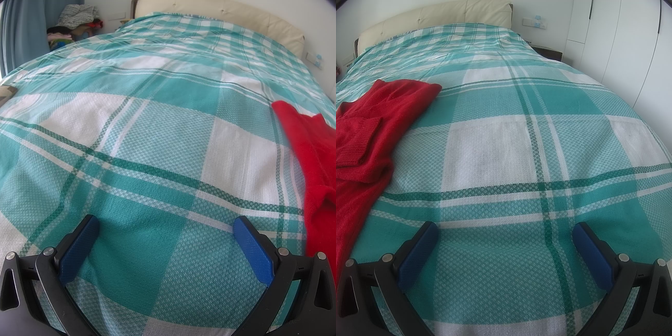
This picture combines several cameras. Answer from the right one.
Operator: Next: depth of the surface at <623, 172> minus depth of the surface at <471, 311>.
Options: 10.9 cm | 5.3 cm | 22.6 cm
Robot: 5.3 cm
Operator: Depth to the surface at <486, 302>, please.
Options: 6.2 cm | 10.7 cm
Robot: 6.2 cm
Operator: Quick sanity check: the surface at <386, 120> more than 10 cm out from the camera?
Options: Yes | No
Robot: Yes
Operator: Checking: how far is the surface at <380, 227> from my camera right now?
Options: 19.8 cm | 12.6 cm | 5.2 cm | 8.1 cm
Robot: 8.1 cm
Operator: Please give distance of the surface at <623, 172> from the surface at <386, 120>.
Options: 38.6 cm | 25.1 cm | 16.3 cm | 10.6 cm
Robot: 25.1 cm
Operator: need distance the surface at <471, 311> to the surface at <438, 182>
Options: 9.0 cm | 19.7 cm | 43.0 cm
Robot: 9.0 cm
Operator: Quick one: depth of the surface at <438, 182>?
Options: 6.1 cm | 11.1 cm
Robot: 11.1 cm
